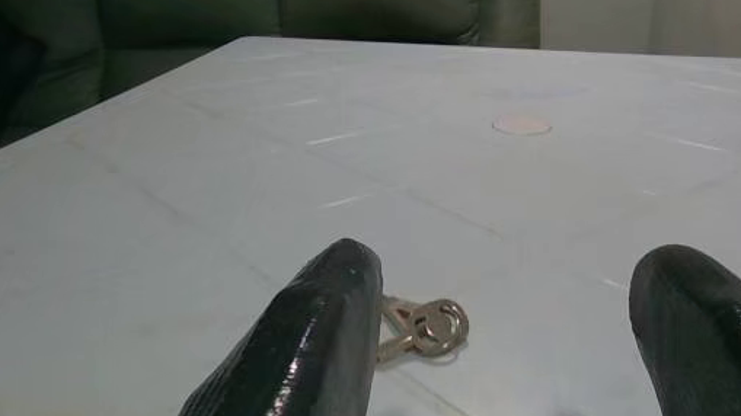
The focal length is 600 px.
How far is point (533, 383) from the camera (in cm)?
22.4
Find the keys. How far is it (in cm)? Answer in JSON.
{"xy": [424, 326], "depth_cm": 24.6}
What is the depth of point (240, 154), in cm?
43.8
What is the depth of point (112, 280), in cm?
28.3
